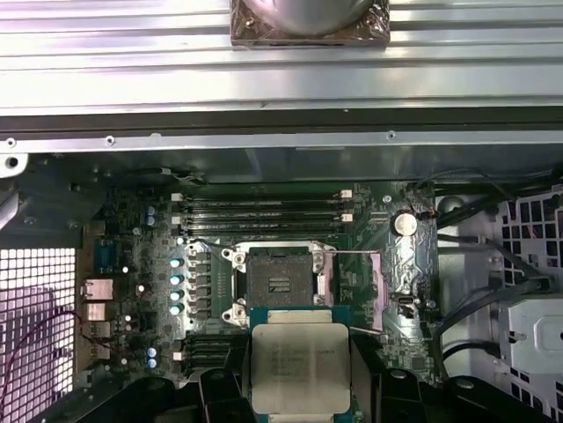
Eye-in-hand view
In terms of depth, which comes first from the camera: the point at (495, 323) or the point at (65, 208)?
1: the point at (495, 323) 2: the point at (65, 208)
2
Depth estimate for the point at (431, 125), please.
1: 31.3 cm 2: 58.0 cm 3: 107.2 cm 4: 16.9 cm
4
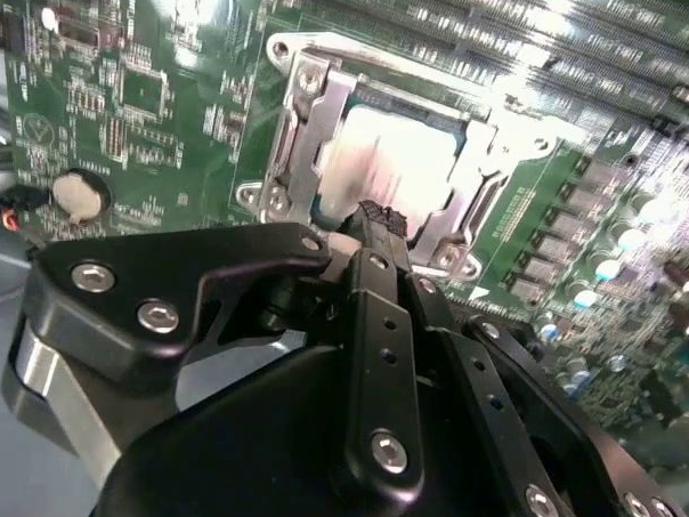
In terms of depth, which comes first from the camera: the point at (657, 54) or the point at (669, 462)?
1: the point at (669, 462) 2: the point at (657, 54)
2
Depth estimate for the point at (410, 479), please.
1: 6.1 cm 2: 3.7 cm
1
